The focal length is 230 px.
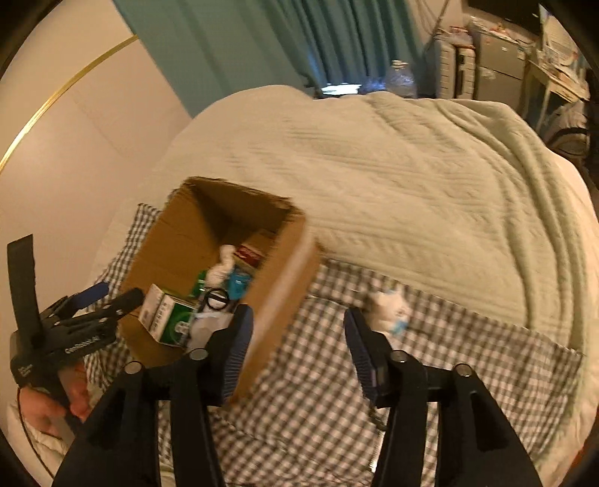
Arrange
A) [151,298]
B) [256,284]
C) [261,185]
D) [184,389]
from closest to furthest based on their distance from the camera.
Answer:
[184,389] → [256,284] → [151,298] → [261,185]

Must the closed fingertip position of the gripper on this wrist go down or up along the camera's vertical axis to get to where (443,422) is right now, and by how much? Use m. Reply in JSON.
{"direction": "down", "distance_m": 0.026}

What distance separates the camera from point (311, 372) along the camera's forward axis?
30.2 centimetres

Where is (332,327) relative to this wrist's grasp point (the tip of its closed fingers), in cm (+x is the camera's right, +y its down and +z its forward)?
(4.7, 7.2, 18.7)

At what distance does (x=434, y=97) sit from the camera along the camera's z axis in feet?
4.637

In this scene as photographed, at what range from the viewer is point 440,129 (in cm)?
40.1

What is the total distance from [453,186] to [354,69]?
6.691 ft

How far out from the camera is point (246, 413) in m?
0.276

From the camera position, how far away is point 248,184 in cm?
47.5

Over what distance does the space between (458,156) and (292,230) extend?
0.392 metres

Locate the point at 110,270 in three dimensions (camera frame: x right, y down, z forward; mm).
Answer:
(-417, 43, 387)

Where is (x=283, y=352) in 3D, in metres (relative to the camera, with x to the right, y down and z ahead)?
(-0.022, 0.150, 0.320)

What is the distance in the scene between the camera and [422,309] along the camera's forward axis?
0.928 ft

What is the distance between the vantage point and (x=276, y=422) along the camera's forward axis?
0.837 ft

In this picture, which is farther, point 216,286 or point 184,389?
point 216,286

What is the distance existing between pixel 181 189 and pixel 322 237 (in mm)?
243

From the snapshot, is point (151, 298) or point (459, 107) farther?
point (459, 107)

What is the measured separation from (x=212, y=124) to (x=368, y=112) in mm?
465

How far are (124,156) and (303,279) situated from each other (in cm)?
70.7

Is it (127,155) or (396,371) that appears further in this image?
(127,155)

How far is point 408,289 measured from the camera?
29.5 cm

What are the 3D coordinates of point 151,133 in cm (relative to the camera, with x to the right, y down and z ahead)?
(-51.5, -41.4, 61.4)

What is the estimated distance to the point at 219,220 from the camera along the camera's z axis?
418 millimetres

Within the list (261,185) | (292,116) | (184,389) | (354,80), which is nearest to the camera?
(184,389)

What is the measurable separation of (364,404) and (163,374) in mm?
281

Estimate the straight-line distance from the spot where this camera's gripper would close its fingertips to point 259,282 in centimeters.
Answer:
10.0

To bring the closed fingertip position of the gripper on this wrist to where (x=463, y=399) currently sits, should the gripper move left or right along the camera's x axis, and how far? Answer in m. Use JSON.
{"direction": "right", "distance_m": 0.057}
